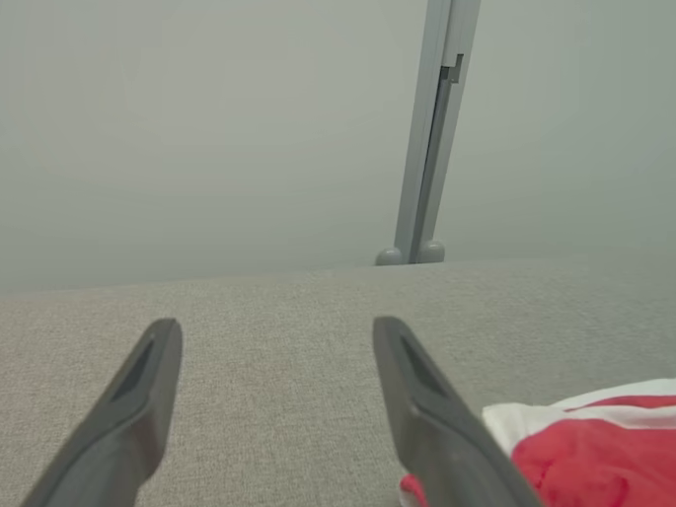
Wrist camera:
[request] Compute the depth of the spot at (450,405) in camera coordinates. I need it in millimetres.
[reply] 80 mm.
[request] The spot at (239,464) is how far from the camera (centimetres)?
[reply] 21.4 cm.
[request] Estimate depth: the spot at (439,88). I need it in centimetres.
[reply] 68.6 cm.
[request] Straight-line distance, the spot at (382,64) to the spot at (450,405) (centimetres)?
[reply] 62.0 cm.
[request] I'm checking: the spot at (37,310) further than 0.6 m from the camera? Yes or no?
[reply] No.
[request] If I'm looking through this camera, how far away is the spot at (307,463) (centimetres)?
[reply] 21.7 cm.
